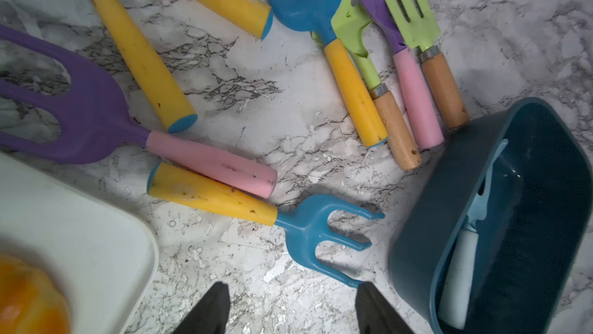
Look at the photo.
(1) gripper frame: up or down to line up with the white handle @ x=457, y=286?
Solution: down
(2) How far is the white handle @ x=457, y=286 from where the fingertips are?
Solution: 24.7 cm
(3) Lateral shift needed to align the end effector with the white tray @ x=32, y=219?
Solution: 18.1 cm to the left
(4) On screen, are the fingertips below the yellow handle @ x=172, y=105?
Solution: yes
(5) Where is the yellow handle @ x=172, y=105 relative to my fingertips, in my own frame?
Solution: 8.6 cm to the left; 5.3 cm up; 10.2 cm forward
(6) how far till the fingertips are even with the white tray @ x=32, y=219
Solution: 6.1 cm
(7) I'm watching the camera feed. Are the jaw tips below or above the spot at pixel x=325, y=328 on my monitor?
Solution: above
